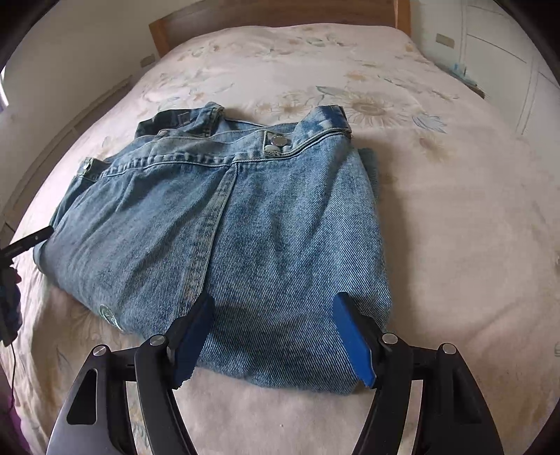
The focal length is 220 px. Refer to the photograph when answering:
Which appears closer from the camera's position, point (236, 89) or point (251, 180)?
point (251, 180)

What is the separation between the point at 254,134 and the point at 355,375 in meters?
0.227

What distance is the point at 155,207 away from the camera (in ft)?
0.562

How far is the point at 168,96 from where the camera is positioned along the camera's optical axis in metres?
0.476

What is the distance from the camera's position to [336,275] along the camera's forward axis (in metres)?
0.115

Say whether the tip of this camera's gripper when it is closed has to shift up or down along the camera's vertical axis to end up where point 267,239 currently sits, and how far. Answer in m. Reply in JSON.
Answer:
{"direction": "up", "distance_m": 0.036}

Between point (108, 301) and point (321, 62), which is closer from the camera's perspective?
point (108, 301)

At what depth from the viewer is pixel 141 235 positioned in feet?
0.488

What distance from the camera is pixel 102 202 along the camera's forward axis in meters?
0.193

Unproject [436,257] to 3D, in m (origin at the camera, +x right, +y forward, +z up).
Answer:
(0.120, 0.129, -0.014)

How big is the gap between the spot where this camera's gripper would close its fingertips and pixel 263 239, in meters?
0.039

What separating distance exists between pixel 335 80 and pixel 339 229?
0.386 meters

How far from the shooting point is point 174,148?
0.718 ft

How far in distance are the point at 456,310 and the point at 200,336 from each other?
0.529 ft

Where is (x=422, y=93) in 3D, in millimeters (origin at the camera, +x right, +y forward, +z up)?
(303, 293, 301)

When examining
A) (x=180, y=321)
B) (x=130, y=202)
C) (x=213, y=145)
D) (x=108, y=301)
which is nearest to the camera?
(x=180, y=321)

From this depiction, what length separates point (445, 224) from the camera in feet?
0.462

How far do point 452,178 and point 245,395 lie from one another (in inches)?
10.38

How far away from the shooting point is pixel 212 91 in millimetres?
399

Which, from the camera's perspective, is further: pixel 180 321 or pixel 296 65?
pixel 296 65

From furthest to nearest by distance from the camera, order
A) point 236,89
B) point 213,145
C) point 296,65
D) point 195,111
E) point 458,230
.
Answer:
point 296,65
point 236,89
point 195,111
point 213,145
point 458,230

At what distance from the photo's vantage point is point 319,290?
11.6 cm

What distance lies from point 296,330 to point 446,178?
0.206 meters

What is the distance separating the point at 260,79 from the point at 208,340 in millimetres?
502

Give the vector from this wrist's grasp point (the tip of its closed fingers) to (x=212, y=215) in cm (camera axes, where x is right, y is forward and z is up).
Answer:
(-4.9, 2.7, 5.5)

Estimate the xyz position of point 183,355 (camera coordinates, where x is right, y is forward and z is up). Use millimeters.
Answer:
(-35, 68, -44)

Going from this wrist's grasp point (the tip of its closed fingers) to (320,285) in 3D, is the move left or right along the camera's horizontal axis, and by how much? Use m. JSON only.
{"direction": "right", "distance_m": 0.023}
